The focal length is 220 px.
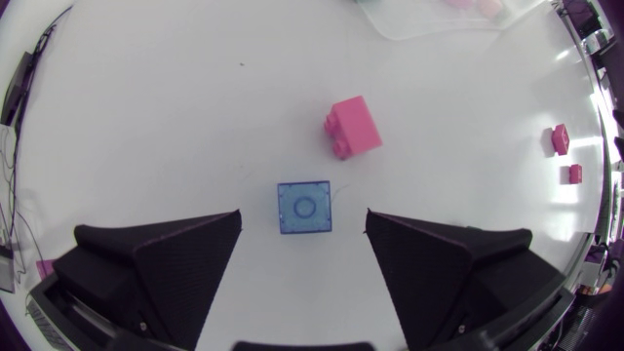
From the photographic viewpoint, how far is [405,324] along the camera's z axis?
62mm

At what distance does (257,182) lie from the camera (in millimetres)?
148

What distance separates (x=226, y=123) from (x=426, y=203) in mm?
160

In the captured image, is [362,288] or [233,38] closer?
[362,288]

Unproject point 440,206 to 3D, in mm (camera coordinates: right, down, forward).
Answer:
(107, 37, 145)

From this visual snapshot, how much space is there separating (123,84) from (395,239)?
0.26 m

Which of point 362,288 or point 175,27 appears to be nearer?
point 362,288

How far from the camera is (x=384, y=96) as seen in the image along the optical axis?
0.505 ft

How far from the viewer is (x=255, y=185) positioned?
0.486 feet

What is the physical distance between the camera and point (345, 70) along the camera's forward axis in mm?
156

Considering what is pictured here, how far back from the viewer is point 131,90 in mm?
158

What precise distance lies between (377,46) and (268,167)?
13.1 centimetres

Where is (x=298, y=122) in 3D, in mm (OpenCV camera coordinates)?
(-3, -25, 152)

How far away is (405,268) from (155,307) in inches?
3.29

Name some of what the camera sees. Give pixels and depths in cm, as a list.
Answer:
- blue brick (304, 207): 12.6 cm

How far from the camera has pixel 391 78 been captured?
6.11 inches

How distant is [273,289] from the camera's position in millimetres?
140
